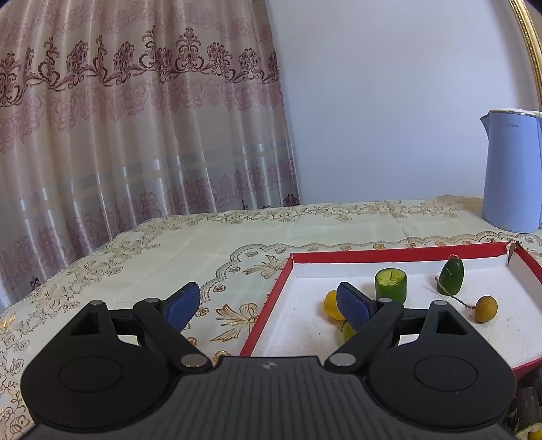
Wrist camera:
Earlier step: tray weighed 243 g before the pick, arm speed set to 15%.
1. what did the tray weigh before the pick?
243 g
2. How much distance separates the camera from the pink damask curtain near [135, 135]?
The pink damask curtain near [135, 135] sits about 78.1 centimeters away.
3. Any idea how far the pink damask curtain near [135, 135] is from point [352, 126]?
Best guess: 94.1 centimeters.
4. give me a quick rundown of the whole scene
A white tray with a red rim sits on a cream floral surface, holding a few small green and yellow items. A blue-grey jug-like container stands at the right edge, with a pale wall and a pinkish patterned curtain behind. Black gripper parts fill the bottom of the frame.
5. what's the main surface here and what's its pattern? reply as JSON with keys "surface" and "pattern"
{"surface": "cream cloth-like covering", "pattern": "floral"}
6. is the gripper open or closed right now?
The two black jaws look slightly open, with a narrow gap between them.
